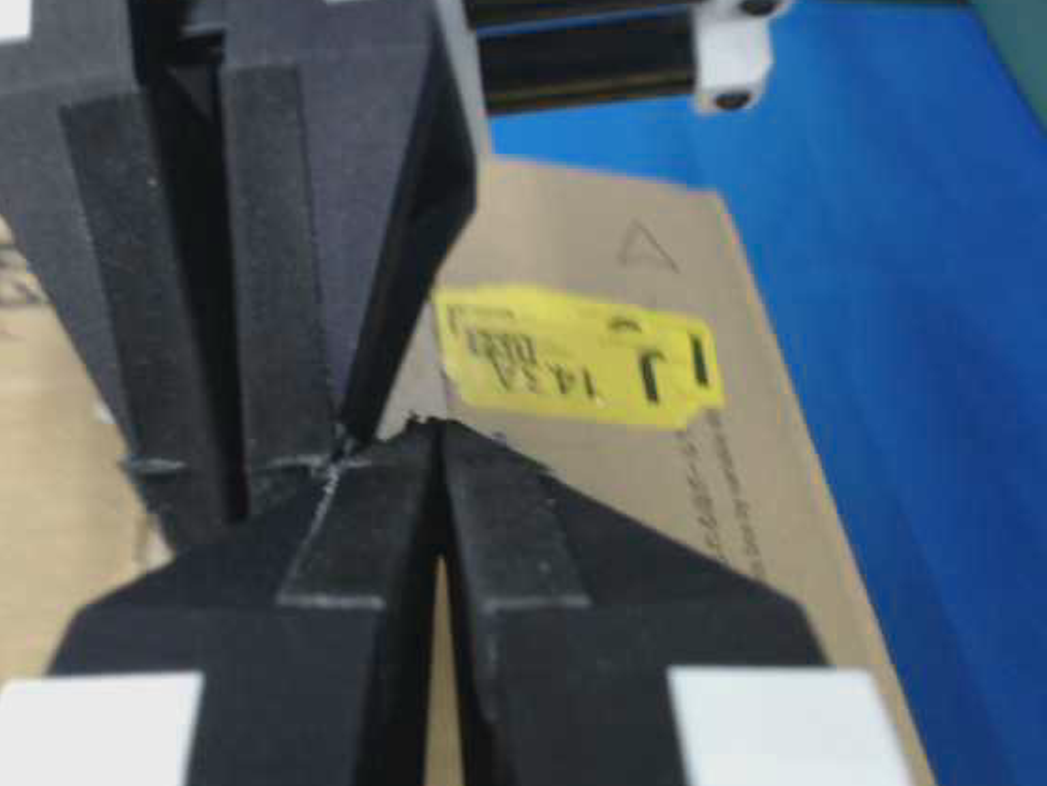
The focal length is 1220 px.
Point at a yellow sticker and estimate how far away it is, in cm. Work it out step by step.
Location: (578, 359)
Edge pixels: (438, 339), (721, 374)
Span in the image = √((721 − 438)² + (374 − 339)²) = 285 px
True span ≈ 5.9 cm
Distance from the camera = focal length × true span ÷ span in the image = 1220 × 5.9 ÷ 285 = 25.3 cm
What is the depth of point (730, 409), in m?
0.244
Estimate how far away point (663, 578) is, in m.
0.102
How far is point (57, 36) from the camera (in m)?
0.143
